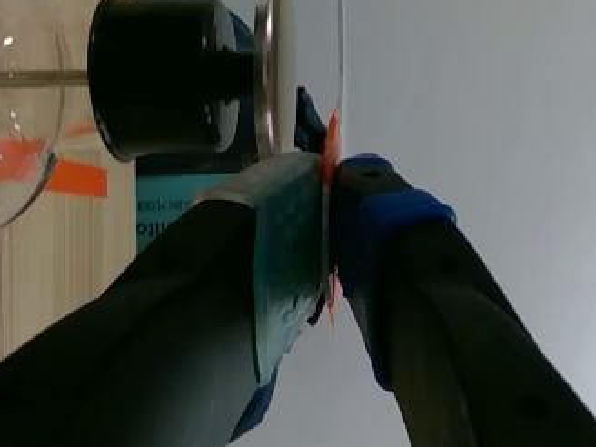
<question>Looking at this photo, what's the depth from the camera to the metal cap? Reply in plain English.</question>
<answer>About 15.1 centimeters from the camera.</answer>
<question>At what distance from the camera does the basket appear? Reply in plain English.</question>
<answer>I can't see the basket here.</answer>
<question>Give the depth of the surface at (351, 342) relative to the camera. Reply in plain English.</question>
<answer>The camera is 154.0 centimeters from the surface at (351, 342).</answer>
